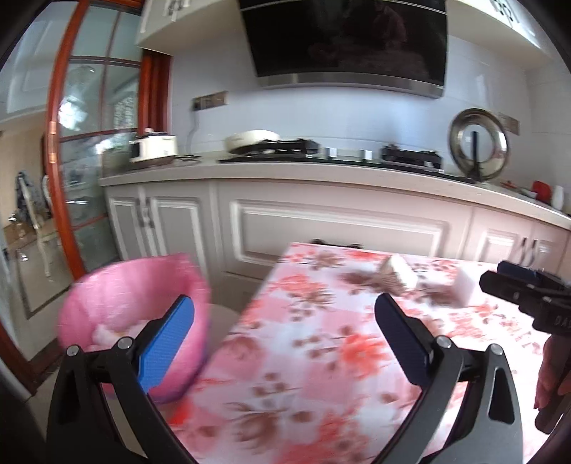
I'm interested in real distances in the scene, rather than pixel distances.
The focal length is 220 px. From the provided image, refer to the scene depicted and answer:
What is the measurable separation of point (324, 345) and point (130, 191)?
0.945m

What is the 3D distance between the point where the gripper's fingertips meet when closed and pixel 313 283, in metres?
0.288

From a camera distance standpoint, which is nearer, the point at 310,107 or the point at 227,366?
the point at 227,366

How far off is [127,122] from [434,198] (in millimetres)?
1639

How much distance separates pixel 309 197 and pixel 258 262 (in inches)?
10.47

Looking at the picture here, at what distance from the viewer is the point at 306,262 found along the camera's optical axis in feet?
1.576

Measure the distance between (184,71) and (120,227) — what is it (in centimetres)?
107.9

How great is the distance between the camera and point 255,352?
0.260 meters

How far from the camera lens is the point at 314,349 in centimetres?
26.4

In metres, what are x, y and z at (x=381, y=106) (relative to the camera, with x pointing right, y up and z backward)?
(0.462, 0.610, -0.848)

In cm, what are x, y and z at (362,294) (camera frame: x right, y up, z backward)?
(14.0, -10.7, -36.9)

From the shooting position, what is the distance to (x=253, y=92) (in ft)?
3.296

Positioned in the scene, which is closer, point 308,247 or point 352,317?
point 352,317

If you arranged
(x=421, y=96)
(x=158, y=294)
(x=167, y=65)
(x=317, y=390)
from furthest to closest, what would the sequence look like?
(x=167, y=65) → (x=421, y=96) → (x=158, y=294) → (x=317, y=390)

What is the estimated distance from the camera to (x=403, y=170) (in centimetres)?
49.5

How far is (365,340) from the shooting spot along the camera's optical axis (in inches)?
10.61

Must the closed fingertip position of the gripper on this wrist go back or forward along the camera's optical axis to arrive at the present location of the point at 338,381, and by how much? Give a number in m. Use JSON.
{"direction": "forward", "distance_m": 0.083}

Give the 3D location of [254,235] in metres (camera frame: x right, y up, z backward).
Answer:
(-0.091, -0.002, -0.652)

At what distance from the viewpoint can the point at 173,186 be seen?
68.1 centimetres

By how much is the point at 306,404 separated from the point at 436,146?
113.9 cm

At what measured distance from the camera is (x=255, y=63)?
2.637 ft

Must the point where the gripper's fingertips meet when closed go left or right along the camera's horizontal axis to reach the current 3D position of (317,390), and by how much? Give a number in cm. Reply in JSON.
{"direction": "right", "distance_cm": 3.8}

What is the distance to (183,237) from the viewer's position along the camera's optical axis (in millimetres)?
756

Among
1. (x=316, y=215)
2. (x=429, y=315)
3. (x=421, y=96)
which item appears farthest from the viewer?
(x=421, y=96)

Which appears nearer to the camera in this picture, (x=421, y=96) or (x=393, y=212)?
(x=393, y=212)

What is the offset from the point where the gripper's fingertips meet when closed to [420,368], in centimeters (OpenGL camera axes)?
(5.2, -1.6, 7.0)

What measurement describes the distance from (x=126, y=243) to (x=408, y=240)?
3.979ft
